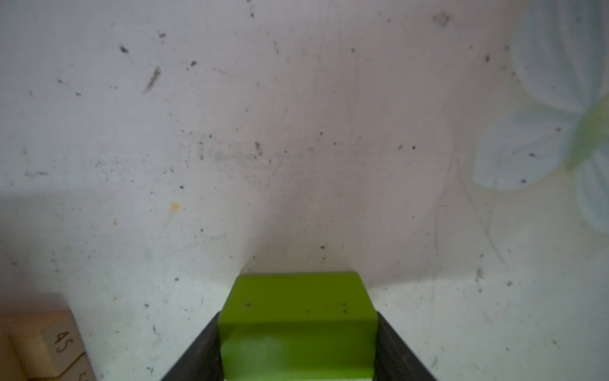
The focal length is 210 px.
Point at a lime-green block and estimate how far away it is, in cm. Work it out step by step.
Pixel: (299, 323)
Endpoints: (218, 327), (377, 324)
Size in pixels = sqrt((377 - 218)^2 + (327 - 324)^2) = 159 px
Actual size ≈ 6.0 cm
Distance from the camera = focal length * actual size / size in pixels = 210 * 6.0 / 159 = 7.9 cm
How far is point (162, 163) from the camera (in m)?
0.10
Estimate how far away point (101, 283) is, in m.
0.11
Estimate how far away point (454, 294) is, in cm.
11.1
